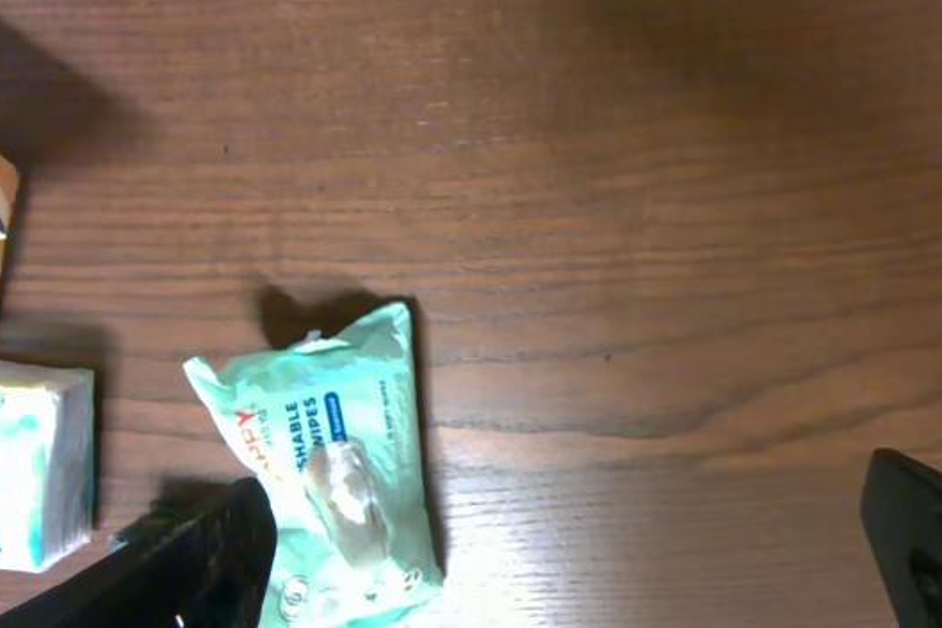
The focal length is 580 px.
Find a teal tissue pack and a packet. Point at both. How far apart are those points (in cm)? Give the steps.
Teal tissue pack: pixel (41, 397), depth ~ 20.4 cm
Packet: pixel (310, 404), depth ~ 19.6 cm
Gap across the image ~ 10.0 cm
Depth gap = 20.4 - 19.6 = 0.8 cm
Distance = sqrt(gap across the image**2 + depth gap**2) = sqrt(10.0**2 + 0.8**2) = 10.0 cm
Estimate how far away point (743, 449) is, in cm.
23.6
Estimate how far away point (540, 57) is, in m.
0.219
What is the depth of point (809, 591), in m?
0.244
